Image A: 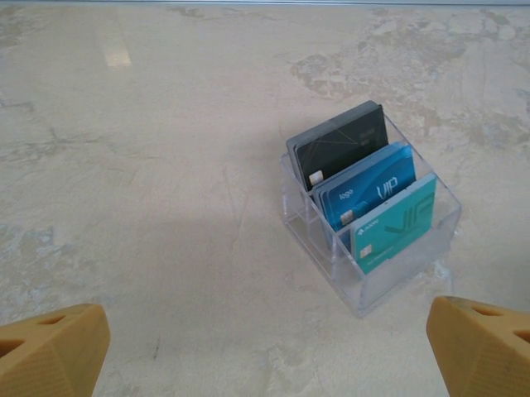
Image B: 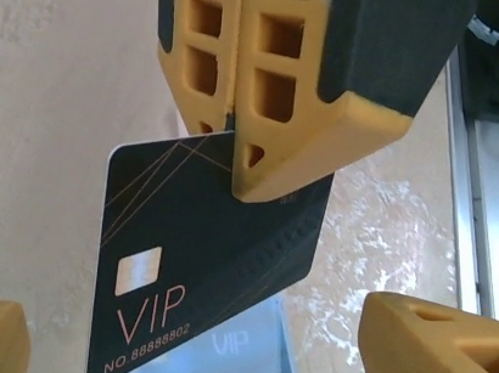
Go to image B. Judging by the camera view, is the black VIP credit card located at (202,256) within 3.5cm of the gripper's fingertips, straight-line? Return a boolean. true
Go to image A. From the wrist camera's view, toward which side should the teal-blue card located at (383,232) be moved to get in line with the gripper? left
